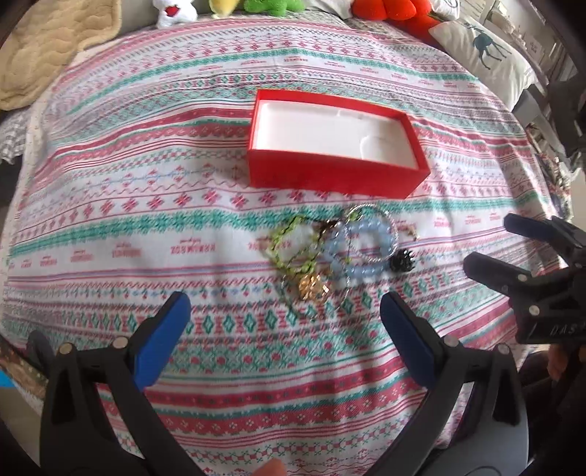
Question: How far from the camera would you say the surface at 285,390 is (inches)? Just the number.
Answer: 5.9

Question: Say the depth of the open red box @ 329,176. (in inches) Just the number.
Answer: 8.0

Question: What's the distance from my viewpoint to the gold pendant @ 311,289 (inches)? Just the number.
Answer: 7.5

